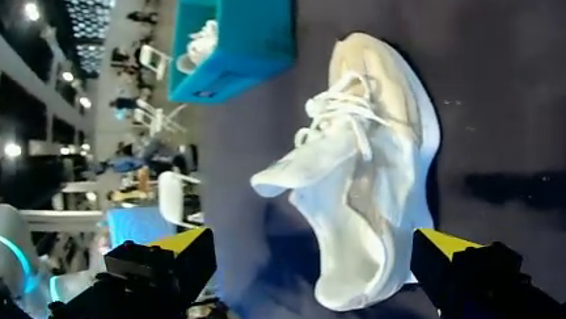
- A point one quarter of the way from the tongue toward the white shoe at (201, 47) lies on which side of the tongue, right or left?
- Left
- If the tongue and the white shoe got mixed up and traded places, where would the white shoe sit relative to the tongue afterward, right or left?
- Right
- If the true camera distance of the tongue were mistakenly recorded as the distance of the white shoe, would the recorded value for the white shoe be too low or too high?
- Too low
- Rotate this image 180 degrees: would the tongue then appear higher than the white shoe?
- Yes
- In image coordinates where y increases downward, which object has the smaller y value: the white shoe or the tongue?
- The white shoe
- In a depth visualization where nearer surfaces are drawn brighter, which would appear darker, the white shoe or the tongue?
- The white shoe
